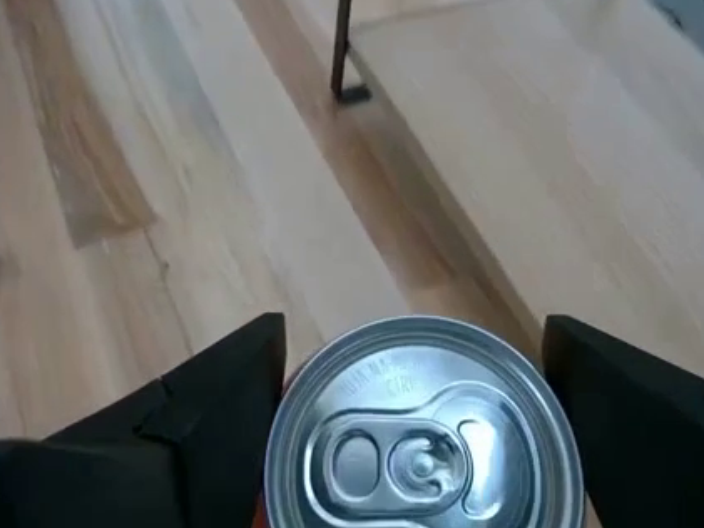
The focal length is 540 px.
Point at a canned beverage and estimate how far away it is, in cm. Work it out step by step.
Location: (423, 453)
Endpoints: (271, 429), (569, 429)
Size in pixels = 569 - 271 = 298 px
True size ≈ 4.9 cm
Depth = focal length · true size / size in pixels = 540 · 4.9 / 298 = 8.9 cm
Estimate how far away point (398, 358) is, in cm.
9.1
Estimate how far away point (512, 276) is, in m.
0.217
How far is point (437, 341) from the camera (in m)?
0.093
